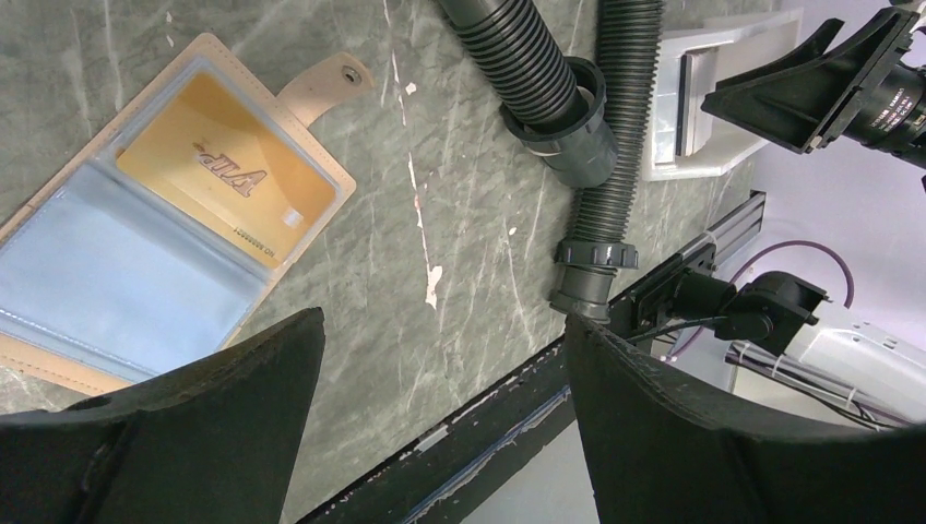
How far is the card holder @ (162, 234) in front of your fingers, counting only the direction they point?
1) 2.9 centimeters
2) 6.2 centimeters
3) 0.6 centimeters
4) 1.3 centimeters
2) 6.2 centimeters
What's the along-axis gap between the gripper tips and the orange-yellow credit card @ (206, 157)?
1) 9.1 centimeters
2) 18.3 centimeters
1) 9.1 centimeters
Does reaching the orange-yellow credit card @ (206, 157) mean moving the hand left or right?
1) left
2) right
1) left
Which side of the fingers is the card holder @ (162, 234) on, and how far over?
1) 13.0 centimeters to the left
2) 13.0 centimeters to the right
1) 13.0 centimeters to the left
